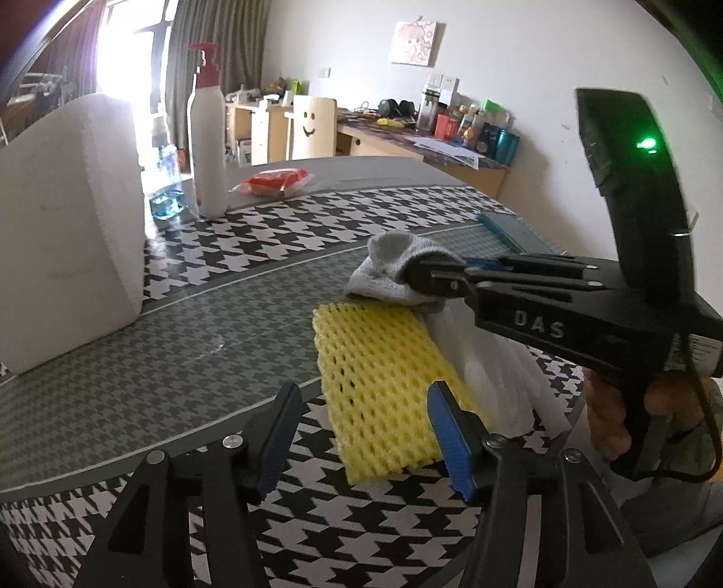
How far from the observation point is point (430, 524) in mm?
105

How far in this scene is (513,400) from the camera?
146 mm

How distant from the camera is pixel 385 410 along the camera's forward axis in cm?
13.0

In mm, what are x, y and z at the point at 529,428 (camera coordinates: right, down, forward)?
(105, 71, 142)

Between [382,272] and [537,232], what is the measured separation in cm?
39.0

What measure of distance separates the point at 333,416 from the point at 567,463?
105 millimetres

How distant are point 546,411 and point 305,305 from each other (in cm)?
18.4

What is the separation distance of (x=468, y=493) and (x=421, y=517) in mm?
66

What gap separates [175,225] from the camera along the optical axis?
0.794 feet

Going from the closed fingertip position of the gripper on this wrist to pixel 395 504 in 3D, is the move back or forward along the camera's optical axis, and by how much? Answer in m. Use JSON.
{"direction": "back", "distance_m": 0.019}

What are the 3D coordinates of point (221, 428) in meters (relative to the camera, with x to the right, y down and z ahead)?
(-0.073, 0.058, 0.122)

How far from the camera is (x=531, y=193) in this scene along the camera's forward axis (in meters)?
0.900

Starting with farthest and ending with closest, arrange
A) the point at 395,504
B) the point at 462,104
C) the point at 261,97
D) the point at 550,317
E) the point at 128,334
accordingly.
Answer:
the point at 261,97 → the point at 462,104 → the point at 128,334 → the point at 395,504 → the point at 550,317

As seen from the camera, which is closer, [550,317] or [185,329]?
[550,317]

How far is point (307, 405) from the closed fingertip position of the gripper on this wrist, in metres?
0.035

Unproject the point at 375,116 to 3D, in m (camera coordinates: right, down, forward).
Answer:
(0.057, -0.940, 1.072)

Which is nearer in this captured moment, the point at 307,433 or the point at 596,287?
the point at 596,287

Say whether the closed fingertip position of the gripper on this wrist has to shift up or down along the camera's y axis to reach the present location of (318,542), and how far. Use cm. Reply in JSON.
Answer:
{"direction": "down", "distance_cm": 6.6}

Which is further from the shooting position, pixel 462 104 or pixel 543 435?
pixel 462 104

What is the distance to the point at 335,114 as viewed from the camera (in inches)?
31.42

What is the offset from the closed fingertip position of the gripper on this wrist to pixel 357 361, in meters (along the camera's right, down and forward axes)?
(-0.003, -0.010, 0.018)

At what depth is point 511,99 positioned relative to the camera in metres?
0.762

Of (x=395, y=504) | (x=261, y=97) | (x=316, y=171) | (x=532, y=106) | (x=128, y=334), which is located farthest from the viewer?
(x=261, y=97)

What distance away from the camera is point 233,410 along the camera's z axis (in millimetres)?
131

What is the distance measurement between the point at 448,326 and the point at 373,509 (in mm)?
114

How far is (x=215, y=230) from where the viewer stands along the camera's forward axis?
24.4cm

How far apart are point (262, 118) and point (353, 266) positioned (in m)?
1.744
